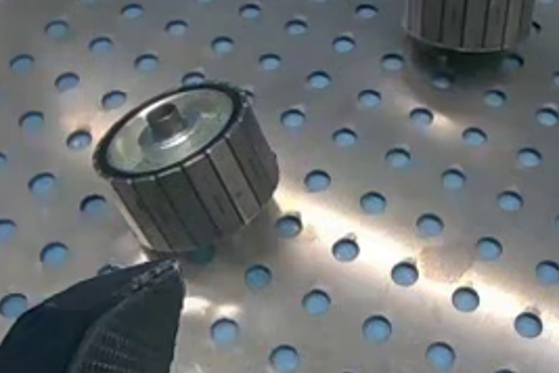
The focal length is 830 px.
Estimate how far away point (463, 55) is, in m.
0.278
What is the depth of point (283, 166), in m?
0.250
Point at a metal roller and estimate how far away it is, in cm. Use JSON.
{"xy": [191, 162], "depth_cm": 20.9}
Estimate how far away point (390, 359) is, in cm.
21.5
